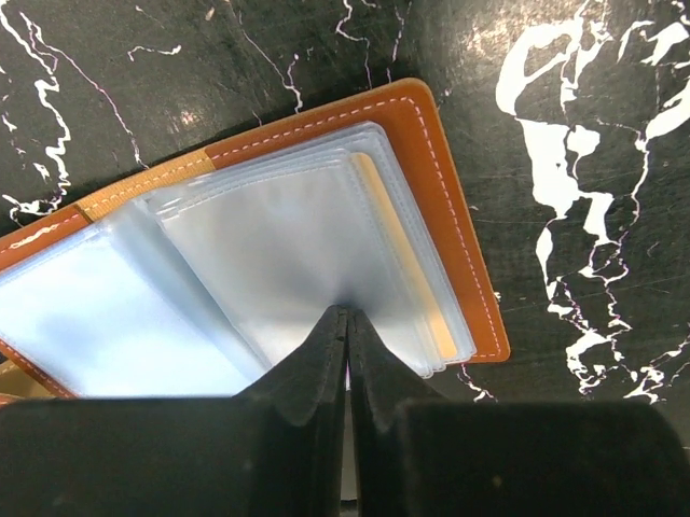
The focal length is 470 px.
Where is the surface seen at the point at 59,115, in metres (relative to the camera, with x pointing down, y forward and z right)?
(-0.037, 0.120, -0.073)

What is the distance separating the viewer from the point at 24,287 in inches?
5.82

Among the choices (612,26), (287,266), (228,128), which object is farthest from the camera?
(287,266)

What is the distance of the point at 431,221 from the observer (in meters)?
0.128

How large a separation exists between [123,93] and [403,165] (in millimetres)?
71

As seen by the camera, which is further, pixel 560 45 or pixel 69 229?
pixel 69 229

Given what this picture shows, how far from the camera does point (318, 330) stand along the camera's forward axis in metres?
0.122

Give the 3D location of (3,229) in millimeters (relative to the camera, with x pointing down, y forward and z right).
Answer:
(-9, 147, -107)

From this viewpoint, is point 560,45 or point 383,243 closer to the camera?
point 560,45

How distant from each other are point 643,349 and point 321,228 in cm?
12.0

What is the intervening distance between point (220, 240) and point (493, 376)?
11.2 centimetres

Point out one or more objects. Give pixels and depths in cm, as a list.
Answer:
- orange-tan credit card [405, 253]: 13.4 cm

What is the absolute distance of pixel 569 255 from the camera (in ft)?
0.444

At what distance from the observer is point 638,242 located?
13.0cm

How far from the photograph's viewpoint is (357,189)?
12.2cm

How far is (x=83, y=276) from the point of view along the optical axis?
143 millimetres

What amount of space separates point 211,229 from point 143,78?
0.042 meters

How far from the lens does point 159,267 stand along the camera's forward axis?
0.144 meters
